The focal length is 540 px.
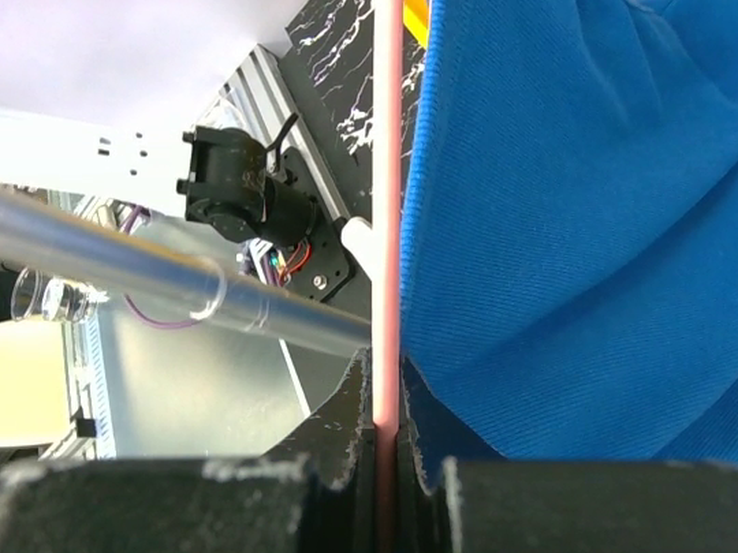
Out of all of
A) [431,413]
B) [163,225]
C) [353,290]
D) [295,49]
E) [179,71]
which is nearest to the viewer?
[431,413]

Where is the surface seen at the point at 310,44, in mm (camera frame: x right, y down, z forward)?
(-71, -284, 665)

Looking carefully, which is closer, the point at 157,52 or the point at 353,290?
the point at 353,290

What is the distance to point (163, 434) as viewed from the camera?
664 millimetres

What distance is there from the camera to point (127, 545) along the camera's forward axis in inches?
1.23

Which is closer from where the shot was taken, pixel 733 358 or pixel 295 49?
pixel 733 358

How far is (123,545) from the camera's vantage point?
0.102 feet

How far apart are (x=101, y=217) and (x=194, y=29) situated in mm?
363

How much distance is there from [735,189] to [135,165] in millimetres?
429

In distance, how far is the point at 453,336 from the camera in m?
0.167

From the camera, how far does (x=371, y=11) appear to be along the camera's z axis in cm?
60.9

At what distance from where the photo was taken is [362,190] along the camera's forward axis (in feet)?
1.813

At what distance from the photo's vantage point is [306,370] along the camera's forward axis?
53.0 cm

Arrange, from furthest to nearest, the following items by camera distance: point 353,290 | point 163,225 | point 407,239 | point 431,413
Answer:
point 163,225 > point 353,290 > point 407,239 > point 431,413

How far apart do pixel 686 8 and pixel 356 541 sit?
1.213 ft

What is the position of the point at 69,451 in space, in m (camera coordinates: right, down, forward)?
(-0.441, 0.258, 0.793)

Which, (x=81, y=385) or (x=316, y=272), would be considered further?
(x=81, y=385)

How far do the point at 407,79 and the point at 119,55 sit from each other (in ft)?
1.285

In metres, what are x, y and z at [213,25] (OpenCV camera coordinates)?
(-0.199, -0.324, 0.704)

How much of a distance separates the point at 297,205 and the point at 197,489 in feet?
1.708

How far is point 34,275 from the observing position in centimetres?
82.1

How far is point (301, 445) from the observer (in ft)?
0.267

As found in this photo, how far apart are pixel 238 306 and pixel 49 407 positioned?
107.1cm
